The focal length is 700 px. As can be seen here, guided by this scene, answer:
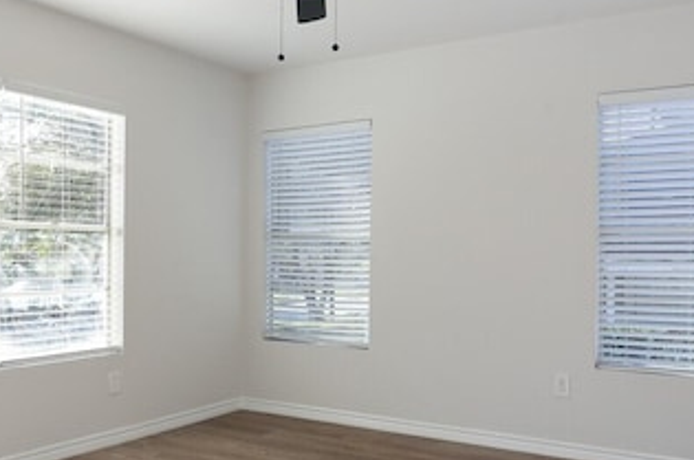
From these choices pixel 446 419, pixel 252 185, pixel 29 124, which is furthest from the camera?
pixel 252 185

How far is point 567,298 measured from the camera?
445 centimetres

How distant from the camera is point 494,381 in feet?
15.3

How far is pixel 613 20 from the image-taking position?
14.3 feet

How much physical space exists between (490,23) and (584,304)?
1.85m

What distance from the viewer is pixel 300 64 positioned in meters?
5.44

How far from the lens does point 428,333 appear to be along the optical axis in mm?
4899

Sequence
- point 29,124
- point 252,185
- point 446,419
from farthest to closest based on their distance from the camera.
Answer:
point 252,185
point 446,419
point 29,124

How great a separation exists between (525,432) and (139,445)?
2493mm

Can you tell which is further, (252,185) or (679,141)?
(252,185)

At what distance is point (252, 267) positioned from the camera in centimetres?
570

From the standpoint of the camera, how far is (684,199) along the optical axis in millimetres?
4192

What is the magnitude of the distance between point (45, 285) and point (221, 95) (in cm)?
211

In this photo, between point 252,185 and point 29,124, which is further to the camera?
point 252,185

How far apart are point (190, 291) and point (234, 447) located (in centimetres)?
125

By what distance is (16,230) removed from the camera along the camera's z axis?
3958 mm

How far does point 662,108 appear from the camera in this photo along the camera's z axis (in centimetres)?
426

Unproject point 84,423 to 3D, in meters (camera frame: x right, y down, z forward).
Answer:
(-1.67, 1.23, 4.31)

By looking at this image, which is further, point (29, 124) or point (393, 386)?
point (393, 386)

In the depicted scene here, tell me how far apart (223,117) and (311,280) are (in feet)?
4.81

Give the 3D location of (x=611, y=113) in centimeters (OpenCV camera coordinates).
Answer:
(160, -71, 441)

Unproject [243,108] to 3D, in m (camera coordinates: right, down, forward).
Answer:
(-0.87, -1.00, 5.73)

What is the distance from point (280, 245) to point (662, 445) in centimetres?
300
